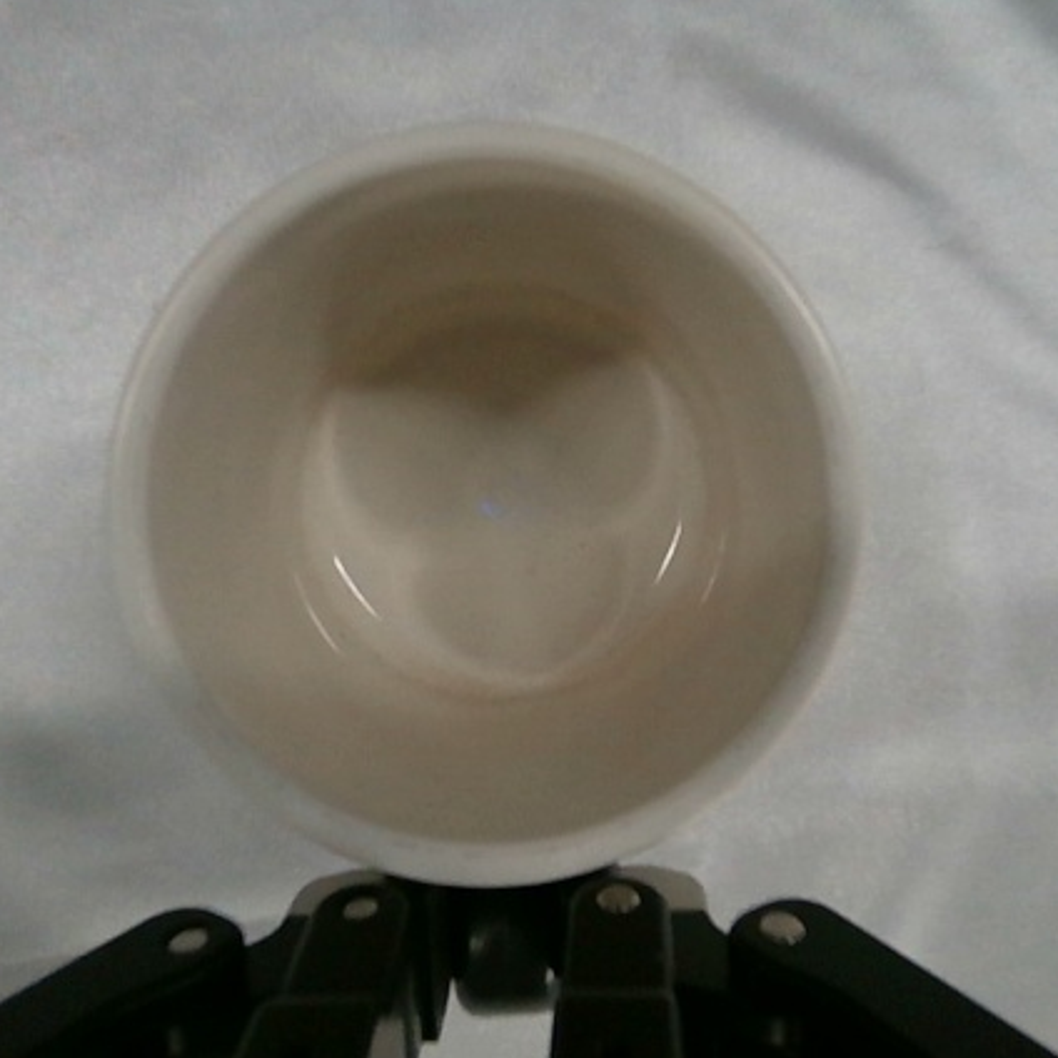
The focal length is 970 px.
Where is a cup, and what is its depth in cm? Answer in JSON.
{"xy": [485, 510], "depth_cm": 18.7}
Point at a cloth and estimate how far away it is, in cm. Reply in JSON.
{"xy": [1039, 118], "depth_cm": 25.0}
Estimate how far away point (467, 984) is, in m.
0.127
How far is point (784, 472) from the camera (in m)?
0.160
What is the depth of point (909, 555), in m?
0.235
